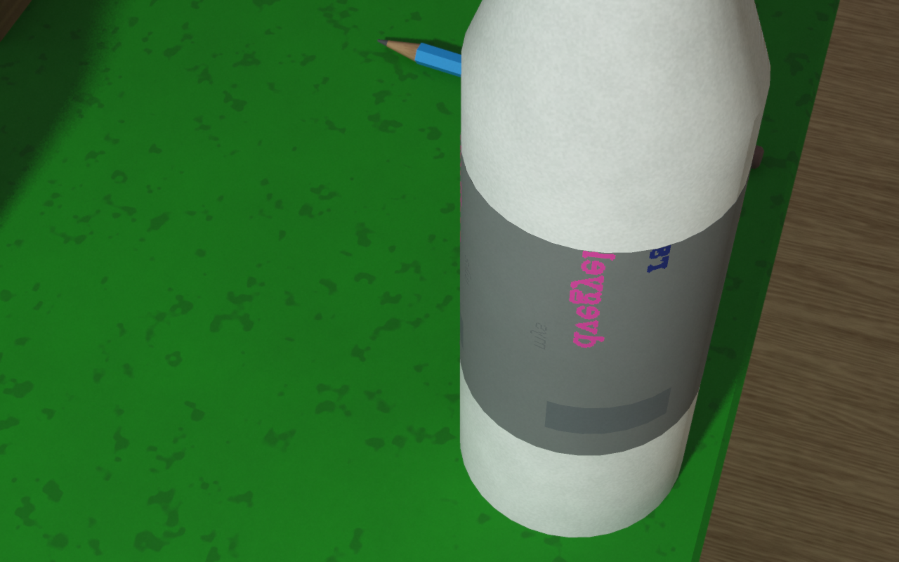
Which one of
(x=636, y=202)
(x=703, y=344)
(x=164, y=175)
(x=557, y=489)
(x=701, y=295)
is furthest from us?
(x=164, y=175)

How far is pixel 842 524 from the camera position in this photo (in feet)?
3.55

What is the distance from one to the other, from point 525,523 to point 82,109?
0.20 metres

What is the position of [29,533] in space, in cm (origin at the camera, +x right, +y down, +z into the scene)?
(-10.8, 6.5, 37.7)

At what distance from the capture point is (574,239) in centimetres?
28.3

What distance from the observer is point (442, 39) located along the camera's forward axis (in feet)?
1.61

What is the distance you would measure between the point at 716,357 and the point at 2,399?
198 mm

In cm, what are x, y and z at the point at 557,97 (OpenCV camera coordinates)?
(1.9, -3.3, 26.3)

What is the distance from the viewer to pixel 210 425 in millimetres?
397

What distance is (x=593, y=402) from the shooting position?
32.6cm

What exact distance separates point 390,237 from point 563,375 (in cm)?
13.0

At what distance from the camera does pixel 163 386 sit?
0.41 metres

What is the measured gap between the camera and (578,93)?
26.0cm

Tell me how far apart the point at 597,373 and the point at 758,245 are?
136mm

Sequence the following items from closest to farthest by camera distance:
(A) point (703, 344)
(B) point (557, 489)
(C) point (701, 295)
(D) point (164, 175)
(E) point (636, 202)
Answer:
(E) point (636, 202), (C) point (701, 295), (A) point (703, 344), (B) point (557, 489), (D) point (164, 175)

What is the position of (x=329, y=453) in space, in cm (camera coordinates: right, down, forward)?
(-3.2, 4.6, 39.1)

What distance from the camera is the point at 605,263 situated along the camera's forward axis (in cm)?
28.7

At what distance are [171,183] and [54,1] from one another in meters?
0.10

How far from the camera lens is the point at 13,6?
492 millimetres

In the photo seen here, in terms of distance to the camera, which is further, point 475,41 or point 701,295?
point 701,295

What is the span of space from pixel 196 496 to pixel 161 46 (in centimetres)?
17.4

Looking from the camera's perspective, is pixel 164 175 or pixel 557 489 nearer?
pixel 557 489

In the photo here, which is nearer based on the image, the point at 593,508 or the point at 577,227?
the point at 577,227
